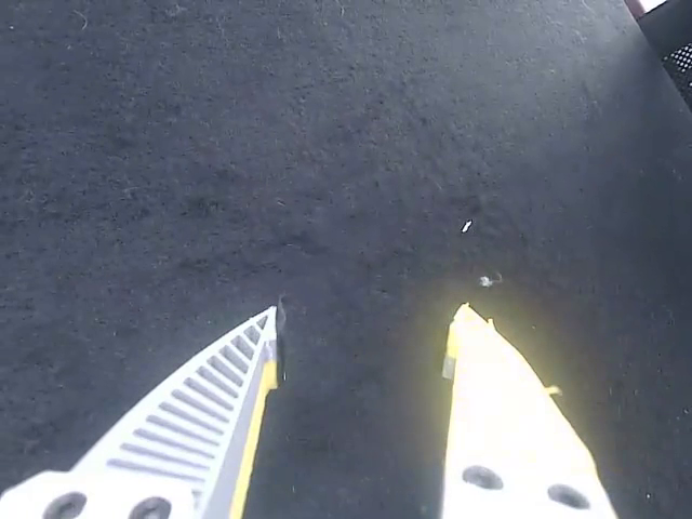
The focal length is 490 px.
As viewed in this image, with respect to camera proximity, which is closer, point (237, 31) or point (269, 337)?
point (269, 337)

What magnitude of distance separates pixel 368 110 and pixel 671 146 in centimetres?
24.2

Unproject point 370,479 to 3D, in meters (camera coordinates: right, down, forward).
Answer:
(0.014, 0.085, 0.185)

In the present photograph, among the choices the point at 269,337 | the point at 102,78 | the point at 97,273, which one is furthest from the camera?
the point at 102,78

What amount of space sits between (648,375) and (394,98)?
19.7cm

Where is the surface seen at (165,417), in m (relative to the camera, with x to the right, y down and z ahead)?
(-0.031, 0.031, 0.092)

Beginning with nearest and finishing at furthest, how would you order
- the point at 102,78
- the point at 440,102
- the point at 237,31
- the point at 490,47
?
the point at 102,78
the point at 237,31
the point at 440,102
the point at 490,47

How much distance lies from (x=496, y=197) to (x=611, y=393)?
113 millimetres

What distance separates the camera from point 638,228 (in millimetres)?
296

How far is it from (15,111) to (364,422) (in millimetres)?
172

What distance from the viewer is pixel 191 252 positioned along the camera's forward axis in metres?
0.185

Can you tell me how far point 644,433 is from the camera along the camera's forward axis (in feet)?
0.809

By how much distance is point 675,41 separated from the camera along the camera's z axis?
1.218 feet

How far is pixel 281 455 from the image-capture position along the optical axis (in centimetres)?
17.6

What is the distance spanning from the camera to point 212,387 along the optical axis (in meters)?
0.101

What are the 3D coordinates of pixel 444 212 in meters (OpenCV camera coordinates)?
(0.054, -0.020, 0.238)

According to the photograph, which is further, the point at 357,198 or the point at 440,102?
the point at 440,102

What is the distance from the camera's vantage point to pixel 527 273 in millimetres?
247

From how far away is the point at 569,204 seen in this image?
0.908 ft

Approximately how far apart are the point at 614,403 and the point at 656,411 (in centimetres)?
3.0

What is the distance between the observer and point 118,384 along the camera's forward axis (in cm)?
16.1

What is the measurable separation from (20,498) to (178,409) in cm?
2.9

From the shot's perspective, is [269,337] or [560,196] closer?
[269,337]
